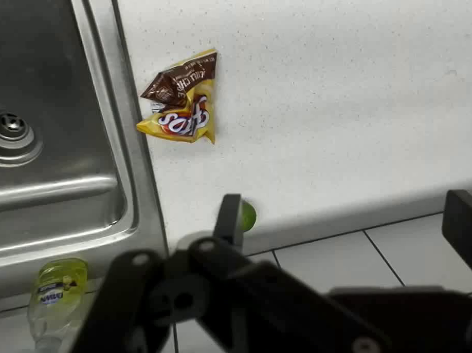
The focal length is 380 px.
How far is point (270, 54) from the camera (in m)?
0.540
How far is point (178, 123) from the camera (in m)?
0.495
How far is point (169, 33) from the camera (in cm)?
48.5
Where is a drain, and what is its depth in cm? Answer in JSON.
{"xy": [2, 140], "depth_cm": 64.5}
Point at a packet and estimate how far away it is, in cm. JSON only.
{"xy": [180, 89], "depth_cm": 48.9}
